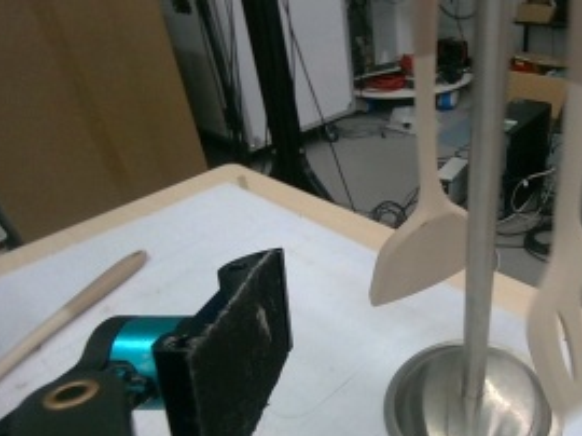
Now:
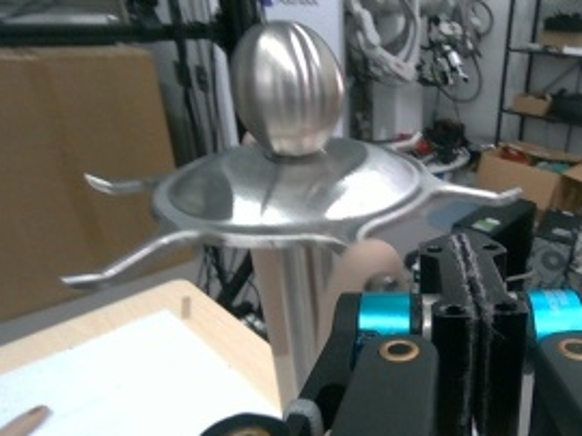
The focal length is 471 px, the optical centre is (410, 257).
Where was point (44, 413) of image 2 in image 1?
[143, 256]
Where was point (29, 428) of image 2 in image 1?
[135, 267]
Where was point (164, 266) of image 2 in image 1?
hidden
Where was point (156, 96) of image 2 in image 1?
[159, 20]
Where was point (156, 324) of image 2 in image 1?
[221, 192]
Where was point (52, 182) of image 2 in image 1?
[70, 115]
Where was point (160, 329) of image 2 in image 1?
[227, 195]
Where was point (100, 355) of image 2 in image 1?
[177, 217]
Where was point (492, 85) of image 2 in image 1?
out of view
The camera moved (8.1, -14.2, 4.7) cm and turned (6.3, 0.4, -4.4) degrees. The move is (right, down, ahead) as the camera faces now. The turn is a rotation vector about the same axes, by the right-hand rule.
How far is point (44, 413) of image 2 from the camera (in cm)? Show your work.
In image 1: (143, 256)
Lens distortion: small
Without the rotation = (143, 256) rotated by (-6.3, -0.4, 4.4) degrees = (137, 287)
Shift in y = 287 - 413 = -126 px
Pixels from centre = 287 - 257 = 30 px
Depth = (focal length × move down - pixels from centre × move ahead) / shift = (471 × (-14.2) - 30 × 4.7) / (-126) = (-6688.2 - 141) / (-126) = -6829.2 / (-126) = 54.2 cm
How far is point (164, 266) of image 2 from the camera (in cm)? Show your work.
In image 1: hidden, so can't triangulate
Depth by eye ≈ 202.4 cm
